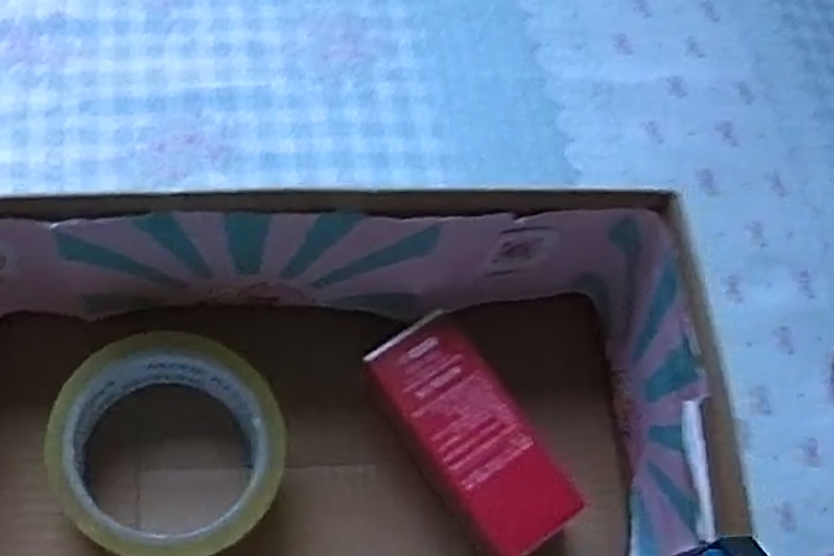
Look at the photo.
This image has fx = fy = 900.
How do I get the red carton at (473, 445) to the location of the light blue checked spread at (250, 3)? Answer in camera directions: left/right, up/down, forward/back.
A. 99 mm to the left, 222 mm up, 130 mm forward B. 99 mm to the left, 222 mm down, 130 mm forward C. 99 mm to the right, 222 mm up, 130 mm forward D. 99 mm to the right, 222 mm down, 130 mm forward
A
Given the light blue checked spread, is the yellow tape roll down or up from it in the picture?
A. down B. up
A
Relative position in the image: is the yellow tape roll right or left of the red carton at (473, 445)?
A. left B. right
A
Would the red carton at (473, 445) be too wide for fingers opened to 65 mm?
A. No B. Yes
A
